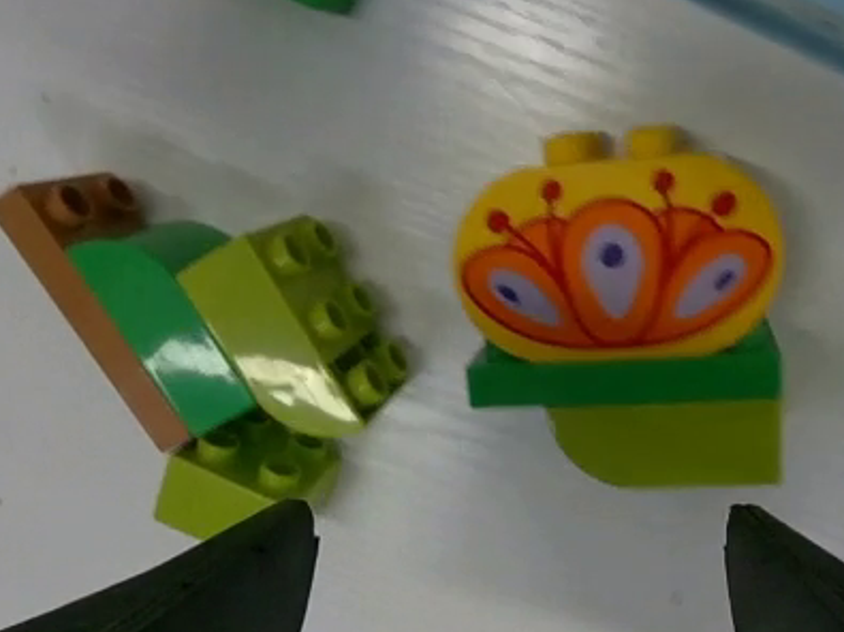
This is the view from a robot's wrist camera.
Keeping the red-brown lego seen at x=52, y=216 visible while masking the green brick seen at x=253, y=464, from which side of the image should a card slide in: right or left? right
Suppose the frame gets spun around a half turn. Would the green brick seen at x=253, y=464 then be to the right or left of the small orange-yellow lego seen at x=595, y=255? right
If the red-brown lego seen at x=52, y=216 were moved halfway toward the small orange-yellow lego seen at x=595, y=255, would it then be right of the small orange-yellow lego seen at x=595, y=255 in the camera's view? no
